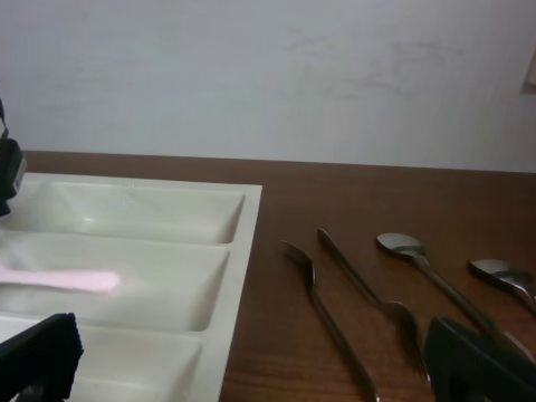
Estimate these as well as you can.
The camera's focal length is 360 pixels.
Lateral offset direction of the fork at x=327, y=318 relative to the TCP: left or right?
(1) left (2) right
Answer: (2) right
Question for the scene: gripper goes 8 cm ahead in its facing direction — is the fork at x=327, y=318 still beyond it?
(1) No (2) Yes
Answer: (2) Yes
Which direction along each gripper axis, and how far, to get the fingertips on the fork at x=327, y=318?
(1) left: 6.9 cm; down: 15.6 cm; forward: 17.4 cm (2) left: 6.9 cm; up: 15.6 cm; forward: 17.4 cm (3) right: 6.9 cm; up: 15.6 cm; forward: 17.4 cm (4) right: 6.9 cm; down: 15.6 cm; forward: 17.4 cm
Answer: (4) right: 6.9 cm; down: 15.6 cm; forward: 17.4 cm
